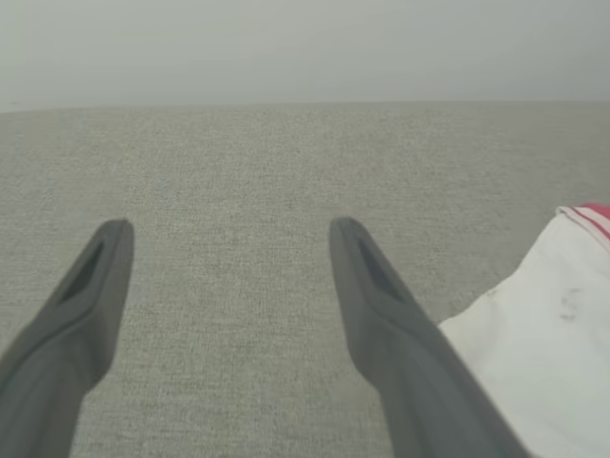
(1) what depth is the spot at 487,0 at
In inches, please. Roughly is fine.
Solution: Around 22 in.
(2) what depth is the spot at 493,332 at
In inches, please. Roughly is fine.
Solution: Around 9 in.
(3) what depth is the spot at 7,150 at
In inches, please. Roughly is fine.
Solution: Around 14 in.
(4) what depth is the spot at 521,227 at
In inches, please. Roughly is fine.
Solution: Around 11 in.
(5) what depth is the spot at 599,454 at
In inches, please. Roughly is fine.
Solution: Around 7 in.
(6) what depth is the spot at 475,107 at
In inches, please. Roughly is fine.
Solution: Around 17 in.
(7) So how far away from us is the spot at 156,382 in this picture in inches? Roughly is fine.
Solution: Depth: 8 in.
